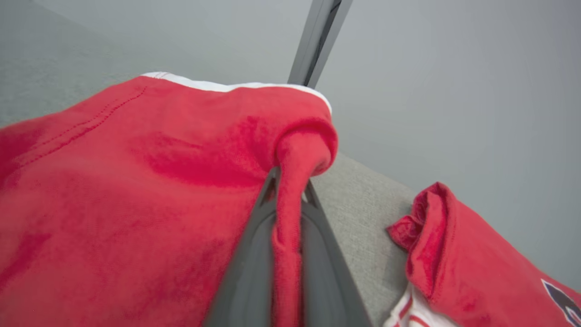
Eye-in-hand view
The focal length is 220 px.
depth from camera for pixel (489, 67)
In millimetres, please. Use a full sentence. Looking through the camera, pixel (489, 67) is about 358 mm away.
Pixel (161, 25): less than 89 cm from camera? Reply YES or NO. YES
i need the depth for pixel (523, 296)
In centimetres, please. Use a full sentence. Pixel (523, 296) is at a depth of 13.9 cm.
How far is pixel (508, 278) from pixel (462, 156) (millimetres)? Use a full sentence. distance from pixel (508, 278) to pixel (462, 156) is roughly 389 mm
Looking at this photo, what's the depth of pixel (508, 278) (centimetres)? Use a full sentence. In camera coordinates, pixel (508, 278) has a depth of 14.6 cm.
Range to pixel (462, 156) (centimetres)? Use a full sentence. Looking through the camera, pixel (462, 156) is about 46.0 cm away.
